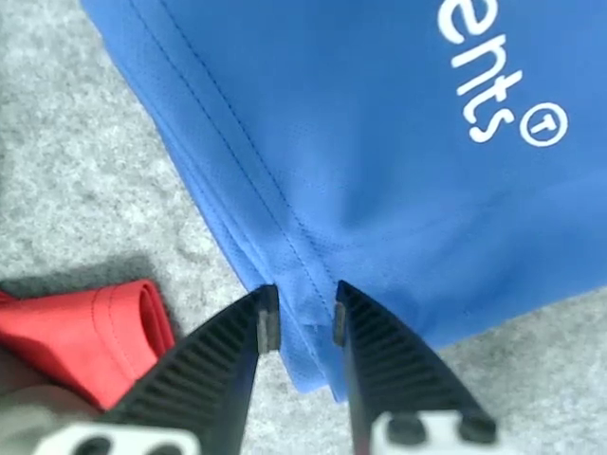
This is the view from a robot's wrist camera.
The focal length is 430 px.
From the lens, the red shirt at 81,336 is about 5.1 in away.
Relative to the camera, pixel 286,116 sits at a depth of 4.9 in.
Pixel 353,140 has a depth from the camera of 5.1 in.
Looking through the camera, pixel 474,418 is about 3.1 in away.
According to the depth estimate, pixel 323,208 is 5.2 in from the camera.
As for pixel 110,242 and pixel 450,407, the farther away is pixel 110,242.
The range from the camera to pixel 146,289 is 5.6 in.
